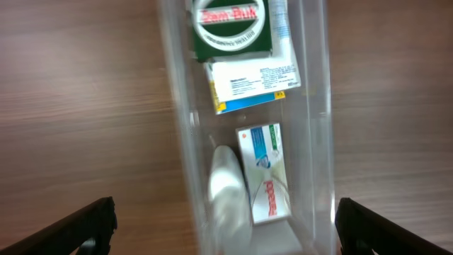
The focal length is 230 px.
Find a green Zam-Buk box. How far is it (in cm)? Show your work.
Location: (231, 27)
Edge pixels: (193, 31), (269, 26)
Span in the image = √((269 − 193)² + (31 − 26)²) = 76 px
Actual span ≈ 6.0 cm
Depth = focal length × actual span / span in the image = 230 × 6.0 / 76 = 18.2 cm
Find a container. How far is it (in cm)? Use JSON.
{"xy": [304, 114], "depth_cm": 30.2}
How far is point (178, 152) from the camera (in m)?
0.298
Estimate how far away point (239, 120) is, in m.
0.297
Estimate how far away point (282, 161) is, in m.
0.278
